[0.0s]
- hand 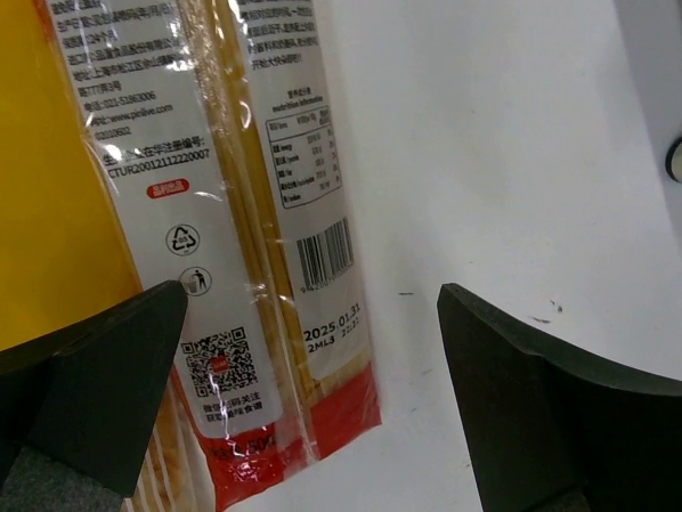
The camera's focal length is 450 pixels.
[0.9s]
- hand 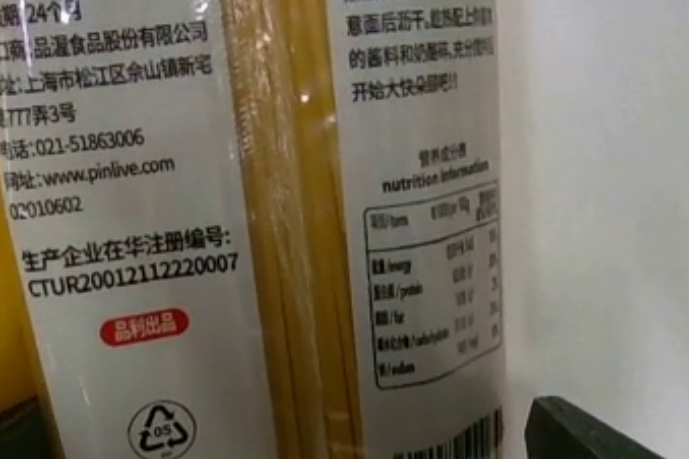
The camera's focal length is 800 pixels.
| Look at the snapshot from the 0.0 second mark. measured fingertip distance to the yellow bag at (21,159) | 9.8 cm |
